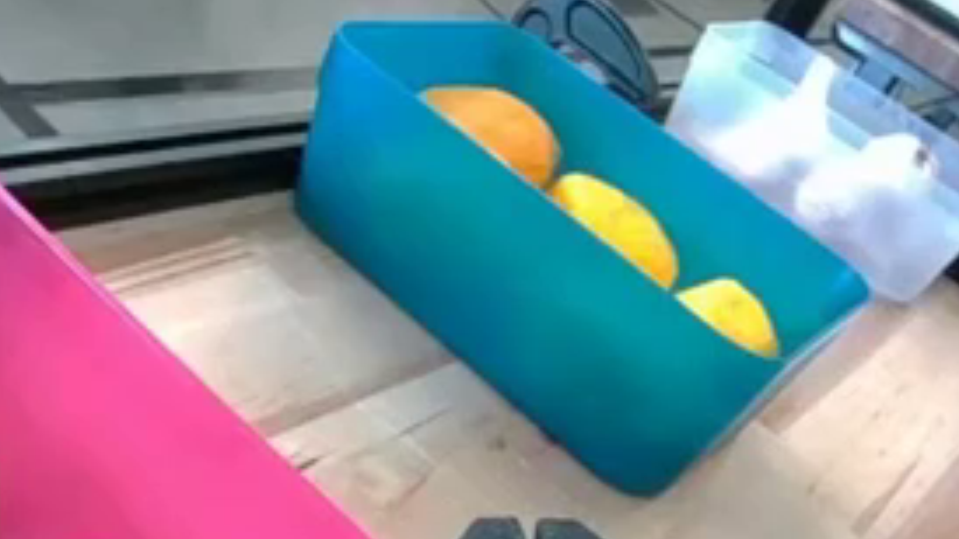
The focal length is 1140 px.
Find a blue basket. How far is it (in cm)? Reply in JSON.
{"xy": [610, 365], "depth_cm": 34.1}
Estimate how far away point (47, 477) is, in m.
0.227
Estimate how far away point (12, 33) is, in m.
2.314
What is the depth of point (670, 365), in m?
0.329
